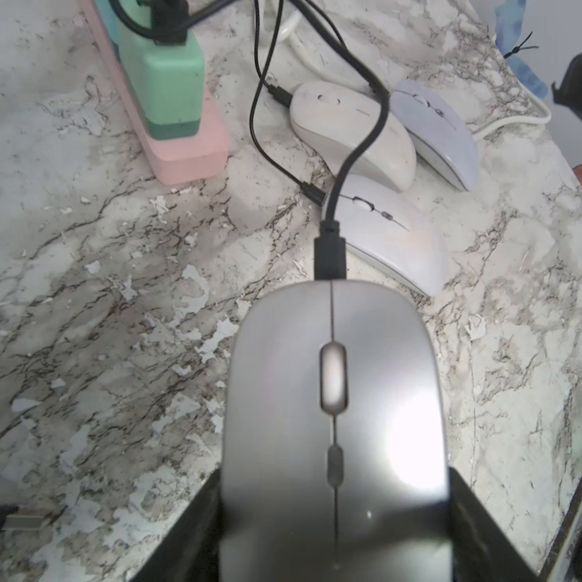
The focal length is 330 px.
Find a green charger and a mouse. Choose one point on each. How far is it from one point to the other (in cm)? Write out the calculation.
Green charger: at (164, 67), depth ≈ 14.0 cm
Mouse: at (336, 493), depth ≈ 6.9 cm
Offset in the image plane ≈ 14.9 cm
Depth offset = 14.0 - 6.9 = 7.1 cm
Distance = sqrt(offset in the image plane^2 + depth offset^2) = sqrt(14.9^2 + 7.1^2) = 16.5 cm
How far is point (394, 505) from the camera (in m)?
0.069
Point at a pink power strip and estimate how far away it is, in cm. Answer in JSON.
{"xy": [184, 158], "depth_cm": 17.7}
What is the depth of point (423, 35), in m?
0.356
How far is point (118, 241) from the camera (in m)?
0.177
